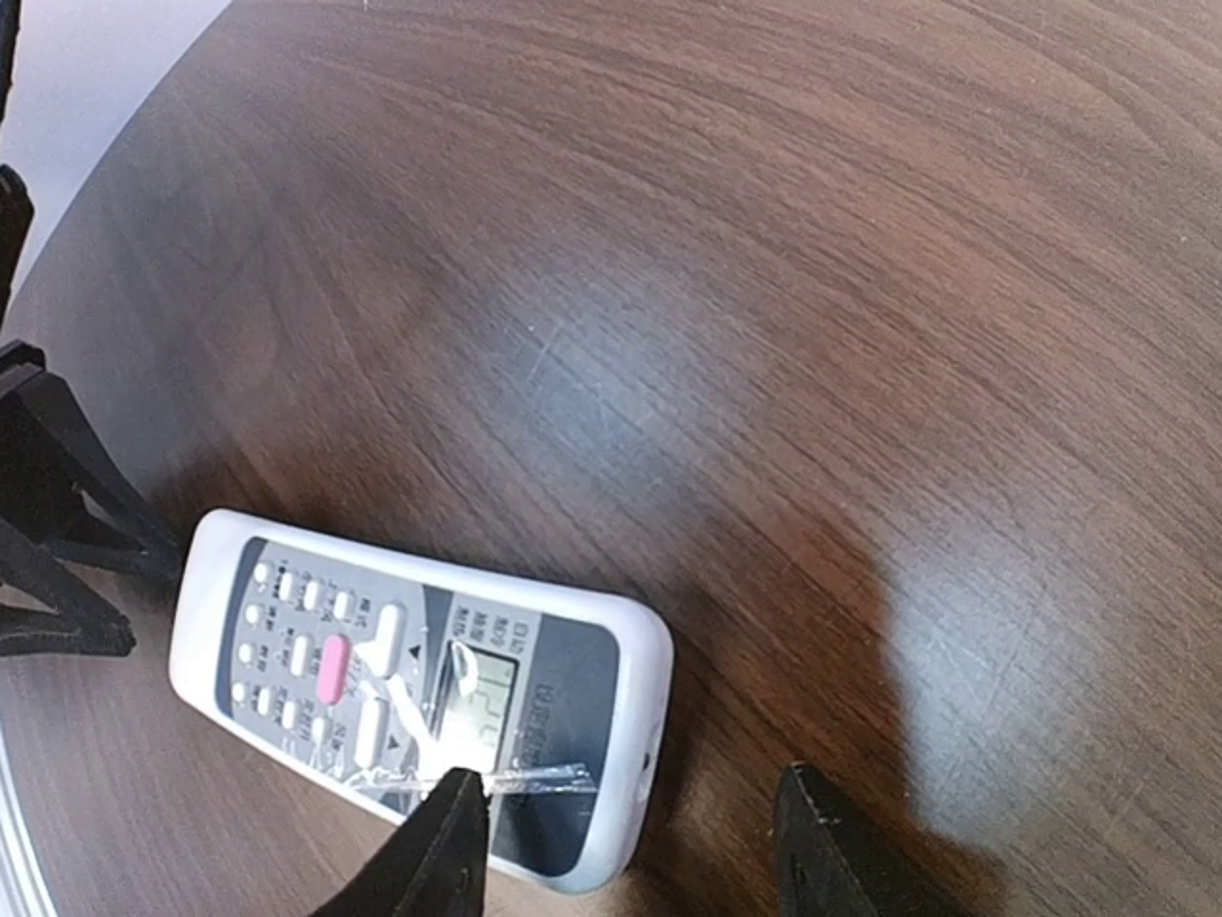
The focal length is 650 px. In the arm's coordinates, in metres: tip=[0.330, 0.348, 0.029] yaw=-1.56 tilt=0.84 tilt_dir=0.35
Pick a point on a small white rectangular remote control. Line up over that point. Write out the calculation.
Small white rectangular remote control: at (302, 629)
Spot straight below the gripper: (632, 801)
Offset right in the picture ~ -0.074 m
Offset up in the picture ~ 0.029 m
Picture right, in the arm's axes = (cos(yaw), sin(yaw)) = (cos(-1.56), sin(-1.56)) = (0.011, -1.000)
Picture up, in the arm's axes = (-sin(yaw), cos(yaw)) = (1.000, 0.011)
Move = offset right * picture right + offset up * picture up = -0.074 * (0.011, -1.000) + 0.029 * (1.000, 0.011) = (0.028, 0.074) m
Goal = tip + move = (0.330, 0.348) + (0.028, 0.074) = (0.358, 0.422) m
Length of the move = sqrt(0.028**2 + 0.074**2) = 0.079 m
Lined up already (within 0.02 m)? 0.079 >= 0.02, so no
